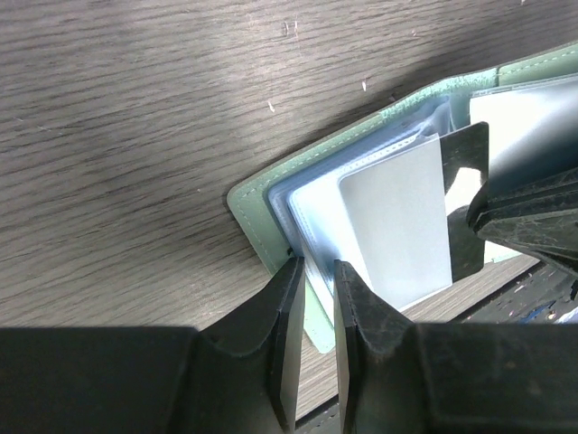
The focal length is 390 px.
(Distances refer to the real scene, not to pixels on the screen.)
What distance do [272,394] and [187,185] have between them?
0.230 ft

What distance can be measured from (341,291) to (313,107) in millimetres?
59

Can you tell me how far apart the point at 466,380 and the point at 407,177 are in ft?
0.366

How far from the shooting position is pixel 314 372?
20.0 cm

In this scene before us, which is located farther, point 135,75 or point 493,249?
point 493,249

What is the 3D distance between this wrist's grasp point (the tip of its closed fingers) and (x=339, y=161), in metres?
0.043

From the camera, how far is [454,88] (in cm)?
13.4

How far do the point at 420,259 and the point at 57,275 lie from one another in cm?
12.8

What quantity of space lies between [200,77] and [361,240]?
0.260 feet

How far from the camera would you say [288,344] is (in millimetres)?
91

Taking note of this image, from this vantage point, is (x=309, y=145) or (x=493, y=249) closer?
(x=309, y=145)

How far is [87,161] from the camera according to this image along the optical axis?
10.2 cm

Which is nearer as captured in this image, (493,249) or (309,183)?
(309,183)

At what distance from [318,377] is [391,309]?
0.427 feet

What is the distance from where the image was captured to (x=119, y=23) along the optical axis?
9.1 centimetres

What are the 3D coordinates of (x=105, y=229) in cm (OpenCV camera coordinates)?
(-5.1, 0.3, 11.3)

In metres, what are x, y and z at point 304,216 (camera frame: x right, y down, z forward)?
(0.006, 0.000, 0.130)

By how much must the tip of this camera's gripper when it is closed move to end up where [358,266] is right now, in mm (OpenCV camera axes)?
(18, 1, 3)

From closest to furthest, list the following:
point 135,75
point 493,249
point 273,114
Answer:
point 135,75 < point 273,114 < point 493,249

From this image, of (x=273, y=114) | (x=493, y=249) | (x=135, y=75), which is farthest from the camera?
(x=493, y=249)

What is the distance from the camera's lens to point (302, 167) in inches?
5.10

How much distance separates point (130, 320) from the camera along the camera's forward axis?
13.1 centimetres

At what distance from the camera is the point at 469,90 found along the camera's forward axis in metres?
0.134

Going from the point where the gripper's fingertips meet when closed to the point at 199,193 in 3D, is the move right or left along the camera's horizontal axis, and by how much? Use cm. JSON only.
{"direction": "left", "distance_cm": 3.7}

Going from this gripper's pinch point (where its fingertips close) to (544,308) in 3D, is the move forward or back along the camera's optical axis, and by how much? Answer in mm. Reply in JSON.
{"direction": "forward", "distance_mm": 178}

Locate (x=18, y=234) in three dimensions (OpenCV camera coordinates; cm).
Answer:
(-6.7, 0.4, 10.3)

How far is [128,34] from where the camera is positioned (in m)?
0.093
